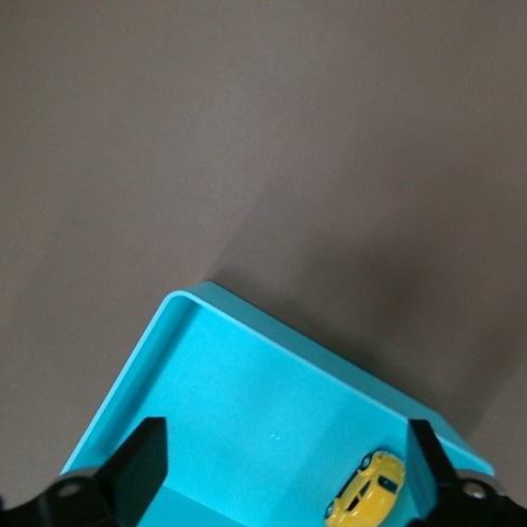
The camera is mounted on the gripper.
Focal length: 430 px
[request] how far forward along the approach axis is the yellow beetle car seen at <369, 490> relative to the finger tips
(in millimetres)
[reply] 253mm in the pointing direction.
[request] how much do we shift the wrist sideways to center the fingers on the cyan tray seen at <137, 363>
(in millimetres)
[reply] 150mm left to line up with the cyan tray seen at <137, 363>.
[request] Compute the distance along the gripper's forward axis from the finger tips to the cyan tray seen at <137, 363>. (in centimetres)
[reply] Approximately 21cm.
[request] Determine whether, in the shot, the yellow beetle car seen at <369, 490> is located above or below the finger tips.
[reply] The yellow beetle car seen at <369, 490> appears below the finger tips in the shot.
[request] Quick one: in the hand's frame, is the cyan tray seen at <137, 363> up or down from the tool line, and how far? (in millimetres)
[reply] The gripper's vertical error to the cyan tray seen at <137, 363>, expressed in its own frame, is 43mm down.
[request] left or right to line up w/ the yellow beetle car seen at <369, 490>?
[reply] I'd say right.
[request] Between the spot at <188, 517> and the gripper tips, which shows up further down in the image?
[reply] The spot at <188, 517> is further down in the image.
